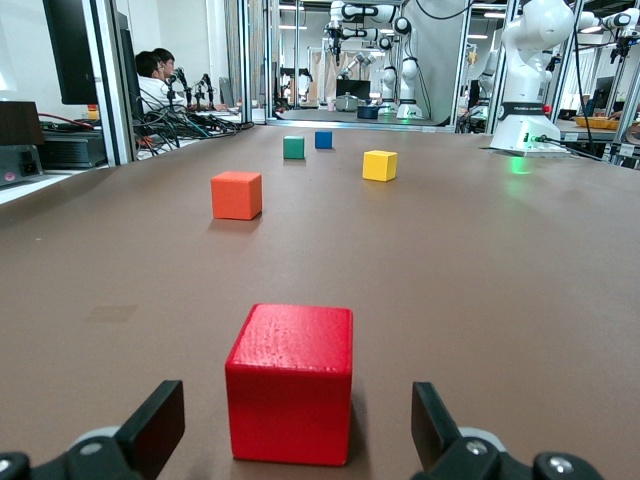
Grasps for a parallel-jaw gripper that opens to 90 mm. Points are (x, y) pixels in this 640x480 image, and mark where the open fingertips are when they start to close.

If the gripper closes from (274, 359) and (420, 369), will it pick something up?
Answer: No

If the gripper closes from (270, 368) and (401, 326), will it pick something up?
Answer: No

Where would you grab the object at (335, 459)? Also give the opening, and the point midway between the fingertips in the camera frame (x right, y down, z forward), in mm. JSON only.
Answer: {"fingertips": [[217, 386], [374, 394]], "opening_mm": 70, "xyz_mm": [-12, 65, 173]}

